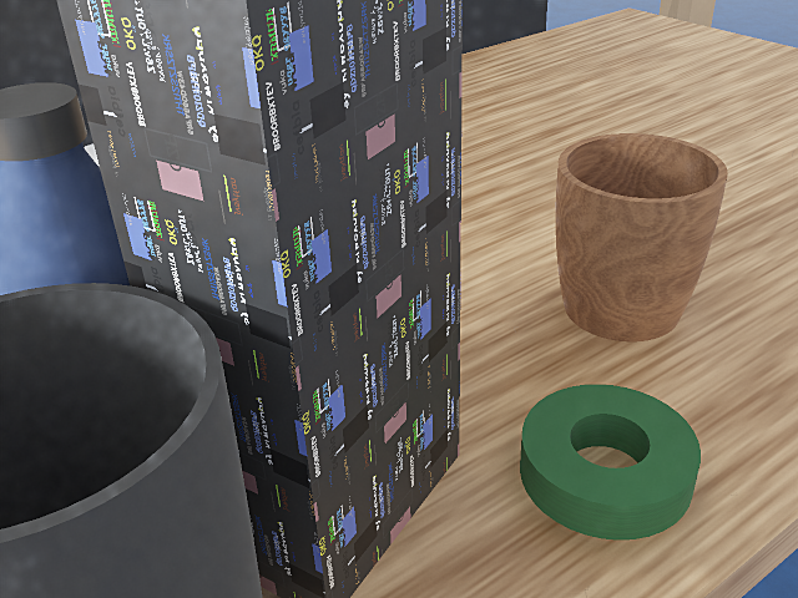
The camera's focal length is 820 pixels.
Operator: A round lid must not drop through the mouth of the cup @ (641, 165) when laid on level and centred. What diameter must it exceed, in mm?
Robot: 72 mm
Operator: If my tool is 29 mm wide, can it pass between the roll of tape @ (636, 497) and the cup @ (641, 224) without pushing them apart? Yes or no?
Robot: yes
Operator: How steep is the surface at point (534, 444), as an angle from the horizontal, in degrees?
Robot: 0 degrees
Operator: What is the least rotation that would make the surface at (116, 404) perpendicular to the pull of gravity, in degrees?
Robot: 89 degrees
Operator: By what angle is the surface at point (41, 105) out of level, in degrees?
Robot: 1 degree
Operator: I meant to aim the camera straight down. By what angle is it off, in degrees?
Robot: 56 degrees
